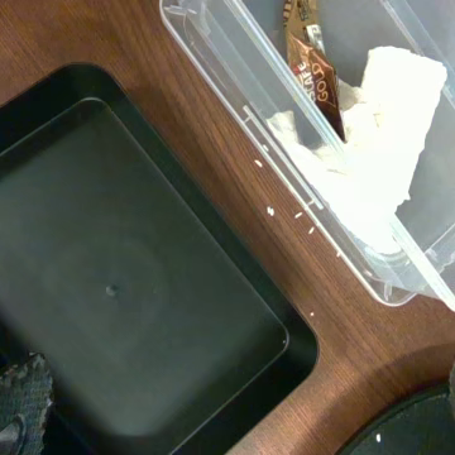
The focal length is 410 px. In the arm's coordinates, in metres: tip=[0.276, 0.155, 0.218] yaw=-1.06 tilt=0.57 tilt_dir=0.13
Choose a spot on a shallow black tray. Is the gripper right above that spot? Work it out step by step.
Shallow black tray: at (43, 242)
Going straight down, the gripper lands at: (183, 291)
Error right in the image ≈ -0.101 m
Error up in the image ≈ 0.037 m
Image right, in the arm's axes = (cos(yaw), sin(yaw)) = (cos(-1.06), sin(-1.06)) = (0.489, -0.872)
Image up, in the arm's axes = (-sin(yaw), cos(yaw)) = (0.872, 0.489)
Move = error right × image right + error up × image up = -0.101 × (0.489, -0.872) + 0.037 × (0.872, 0.489) = (-0.017, 0.106) m
Target = tip + move = (0.276, 0.155) + (-0.017, 0.106) = (0.259, 0.261) m
Length of the move = √((-0.017)² + 0.106²) = 0.107 m
Lined up (within 0.02 m)? 0.107 ≥ 0.02, so no
